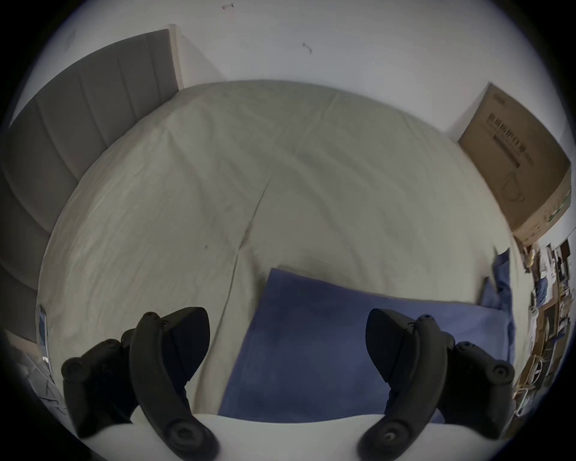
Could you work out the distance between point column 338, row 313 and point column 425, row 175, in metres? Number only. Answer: 0.331
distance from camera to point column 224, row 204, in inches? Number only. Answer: 7.3
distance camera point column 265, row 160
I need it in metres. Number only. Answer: 0.230
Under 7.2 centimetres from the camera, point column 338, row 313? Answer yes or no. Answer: No.
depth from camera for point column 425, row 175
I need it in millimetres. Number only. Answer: 266
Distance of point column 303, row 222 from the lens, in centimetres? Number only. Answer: 18.2
